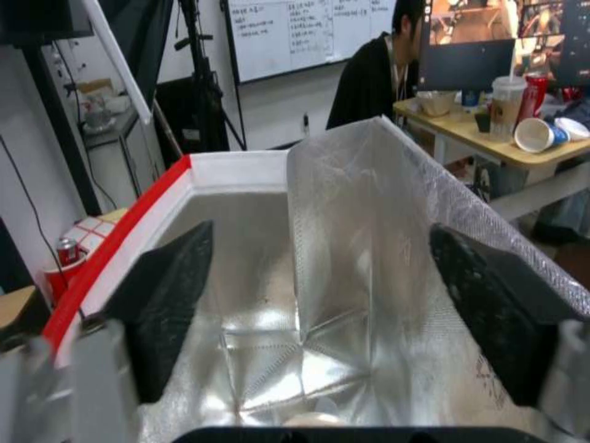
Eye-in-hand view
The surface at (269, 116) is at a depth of 254.5 centimeters.
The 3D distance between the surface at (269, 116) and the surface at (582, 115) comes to 201.0 centimeters.
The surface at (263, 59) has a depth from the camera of 219.3 centimeters.
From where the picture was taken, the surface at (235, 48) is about 211.6 centimeters away.
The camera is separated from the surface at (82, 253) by 100.4 centimeters.
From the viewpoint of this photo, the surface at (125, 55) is 96.2 centimeters away.
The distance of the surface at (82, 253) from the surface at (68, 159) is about 27.6 centimeters.
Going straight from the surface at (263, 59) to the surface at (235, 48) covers 21.1 centimeters.
